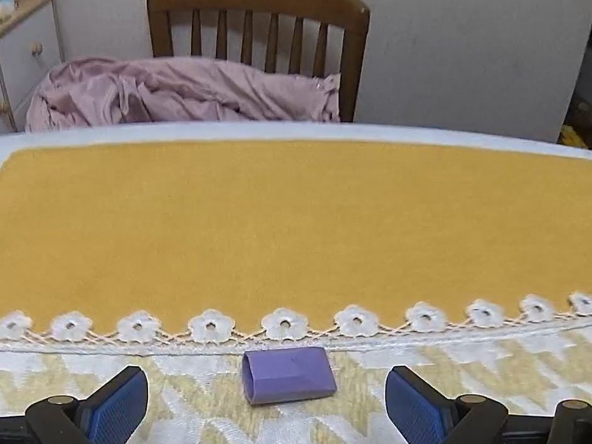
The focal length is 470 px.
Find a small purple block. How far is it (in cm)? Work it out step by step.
Location: (280, 374)
Endpoints: (285, 349), (291, 400)
Size in the image = √((291 - 285)² + (400 - 349)²) = 51 px
True size ≈ 2.2 cm
Distance from the camera = focal length · true size / size in the image = 470 · 2.2 / 51 = 20.3 cm
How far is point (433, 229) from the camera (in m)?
0.28
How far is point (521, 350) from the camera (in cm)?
21.1
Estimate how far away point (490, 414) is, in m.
0.09
